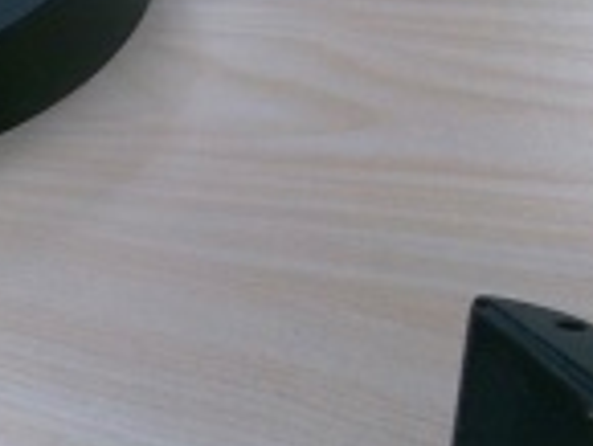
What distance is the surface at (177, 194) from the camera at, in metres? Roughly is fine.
0.22 metres
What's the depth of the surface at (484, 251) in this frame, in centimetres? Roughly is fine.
20 centimetres
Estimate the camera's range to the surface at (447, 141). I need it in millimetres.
225 millimetres
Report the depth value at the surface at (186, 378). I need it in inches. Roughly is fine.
7 inches
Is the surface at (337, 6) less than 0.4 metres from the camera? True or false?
true
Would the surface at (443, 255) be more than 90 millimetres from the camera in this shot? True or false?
true
